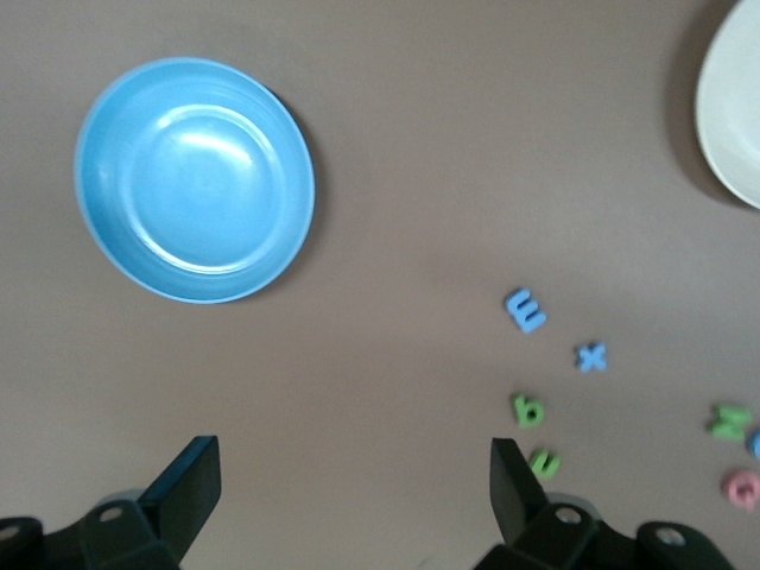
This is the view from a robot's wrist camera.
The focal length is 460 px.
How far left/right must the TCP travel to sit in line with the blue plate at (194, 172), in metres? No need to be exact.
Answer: Left by 0.15 m.
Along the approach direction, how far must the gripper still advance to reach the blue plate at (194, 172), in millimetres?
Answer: 244 mm.
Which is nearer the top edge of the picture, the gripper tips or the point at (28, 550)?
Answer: The gripper tips.
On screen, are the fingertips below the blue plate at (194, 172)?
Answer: Yes.
